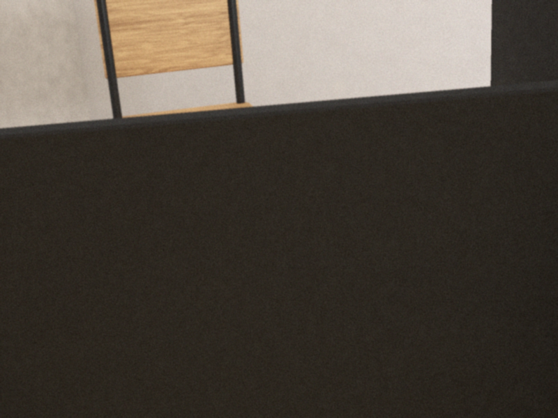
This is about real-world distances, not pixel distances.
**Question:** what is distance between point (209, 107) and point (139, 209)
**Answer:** 232.3 cm

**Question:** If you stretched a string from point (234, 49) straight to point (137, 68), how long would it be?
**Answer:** 29.7 cm

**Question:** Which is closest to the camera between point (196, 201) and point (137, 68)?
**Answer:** point (196, 201)

